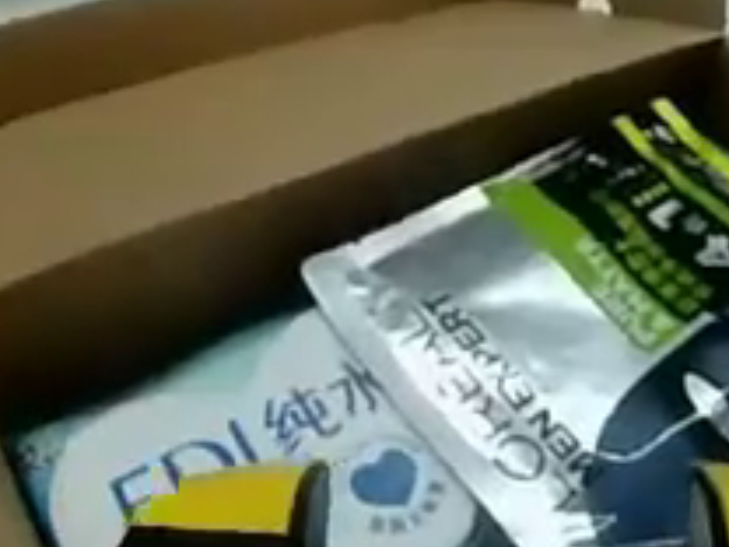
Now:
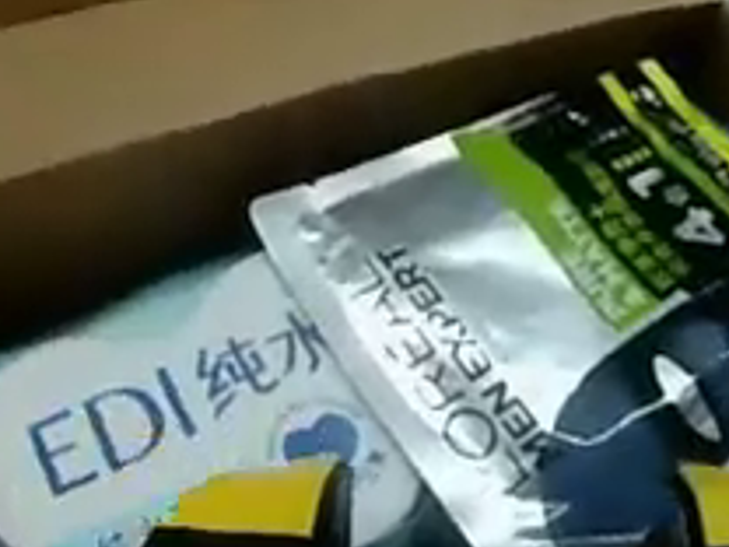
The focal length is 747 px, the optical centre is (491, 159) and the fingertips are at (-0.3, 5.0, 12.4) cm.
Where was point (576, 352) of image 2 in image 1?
[611, 377]
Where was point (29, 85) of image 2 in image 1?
[80, 167]
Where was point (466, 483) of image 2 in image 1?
[519, 504]
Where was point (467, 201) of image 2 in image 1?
[502, 247]
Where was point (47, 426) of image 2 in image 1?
[127, 480]
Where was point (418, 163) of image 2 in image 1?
[453, 214]
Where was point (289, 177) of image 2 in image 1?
[335, 236]
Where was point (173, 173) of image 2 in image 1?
[227, 240]
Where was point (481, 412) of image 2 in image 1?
[528, 437]
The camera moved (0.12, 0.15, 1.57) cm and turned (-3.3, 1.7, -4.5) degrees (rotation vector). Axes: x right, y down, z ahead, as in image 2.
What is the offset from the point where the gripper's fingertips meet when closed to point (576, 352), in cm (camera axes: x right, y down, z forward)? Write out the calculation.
In image 1: (611, 377)
Lens distortion: too large to triangulate
Estimated depth ≈ 17.4 cm
Right of the camera = (x - centre x) · depth / focal length = (576 - 491) · 17.4 / 747 = 2.0 cm
Down from the camera = (y - centre y) · depth / focal length = (352 - 159) · 17.4 / 747 = 4.5 cm
From the fingertips = (right, down, depth) - fingertips = (2.0, 4.5, 17.4) - (-0.3, 5.0, 12.4) = (2.3, -0.5, 5.0) cm
If I closed now, would that point be between the fingertips? no
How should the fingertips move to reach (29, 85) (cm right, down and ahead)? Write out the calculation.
In image 1: (80, 167)
Lens distortion: too large to triangulate
Estimated depth ≈ 18.3 cm
Right of the camera ≈ -13.2 cm
Down from the camera ≈ -2.1 cm
From the fingertips = (right, down, depth) - fingertips = (-13.2, -2.1, 18.3) - (-0.3, 5.0, 12.4) = (-12.9, -7.1, 5.9) cm
If I closed now, would that point be between the fingertips? no
